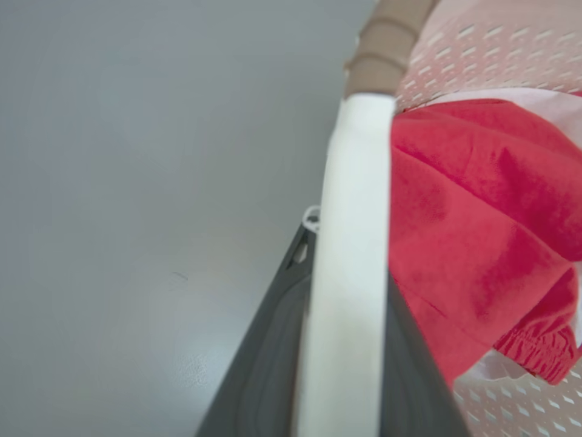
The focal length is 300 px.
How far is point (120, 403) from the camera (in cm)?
18.9
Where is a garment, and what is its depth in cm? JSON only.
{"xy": [521, 198], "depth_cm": 12.7}
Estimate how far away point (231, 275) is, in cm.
18.5
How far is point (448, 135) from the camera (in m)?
0.12
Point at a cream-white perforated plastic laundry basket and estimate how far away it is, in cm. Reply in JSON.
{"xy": [554, 44], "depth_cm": 12.1}
